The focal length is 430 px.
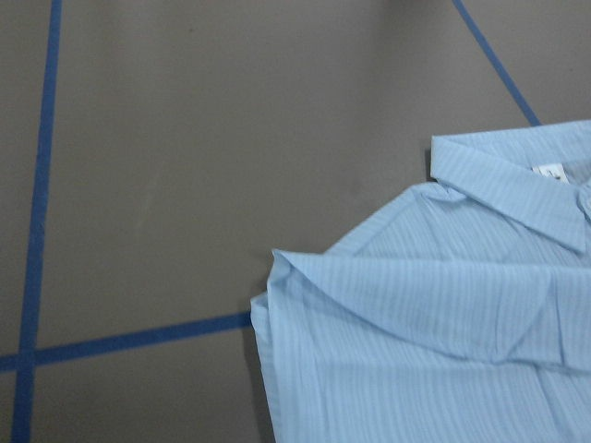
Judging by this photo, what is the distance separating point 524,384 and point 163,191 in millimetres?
265

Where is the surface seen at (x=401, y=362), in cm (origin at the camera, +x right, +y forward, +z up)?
(6.3, 25.8, -8.3)

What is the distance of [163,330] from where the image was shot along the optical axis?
0.258 m

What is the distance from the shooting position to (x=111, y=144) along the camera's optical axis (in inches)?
12.76

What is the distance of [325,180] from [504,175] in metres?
0.139

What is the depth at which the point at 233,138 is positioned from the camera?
1.102ft

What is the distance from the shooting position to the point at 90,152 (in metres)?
0.319

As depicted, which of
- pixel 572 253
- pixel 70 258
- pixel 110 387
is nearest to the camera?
pixel 110 387

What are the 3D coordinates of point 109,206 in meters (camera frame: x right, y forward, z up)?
(-0.129, 0.297, 0.012)

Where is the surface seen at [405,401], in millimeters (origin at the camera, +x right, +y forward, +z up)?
(63, 247, -102)

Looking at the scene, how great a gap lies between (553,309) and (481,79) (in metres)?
0.220

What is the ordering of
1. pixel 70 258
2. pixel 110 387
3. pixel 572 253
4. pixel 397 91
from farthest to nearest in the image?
1. pixel 397 91
2. pixel 572 253
3. pixel 70 258
4. pixel 110 387

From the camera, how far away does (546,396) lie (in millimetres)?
255

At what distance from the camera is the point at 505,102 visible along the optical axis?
38.0 centimetres

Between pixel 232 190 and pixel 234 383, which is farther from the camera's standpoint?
pixel 232 190

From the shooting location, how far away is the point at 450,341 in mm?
265

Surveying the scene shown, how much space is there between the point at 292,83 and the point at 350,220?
14.1cm

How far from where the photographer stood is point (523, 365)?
26.3 centimetres

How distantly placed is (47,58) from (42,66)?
0.035ft

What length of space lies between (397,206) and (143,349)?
0.637 ft

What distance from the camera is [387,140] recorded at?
347mm

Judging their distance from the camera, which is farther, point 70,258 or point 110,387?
point 70,258

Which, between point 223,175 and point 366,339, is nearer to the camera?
point 366,339
